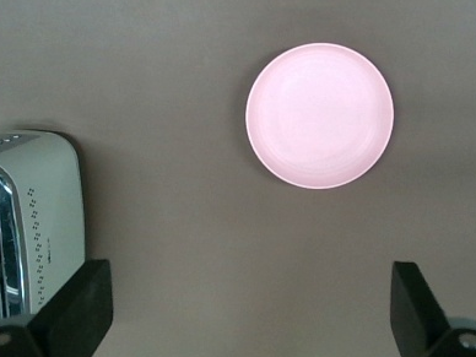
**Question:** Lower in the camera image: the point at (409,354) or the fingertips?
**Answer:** the point at (409,354)

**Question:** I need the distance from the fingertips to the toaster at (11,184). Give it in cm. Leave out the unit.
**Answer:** 43.7

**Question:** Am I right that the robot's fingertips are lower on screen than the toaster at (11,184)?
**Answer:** yes

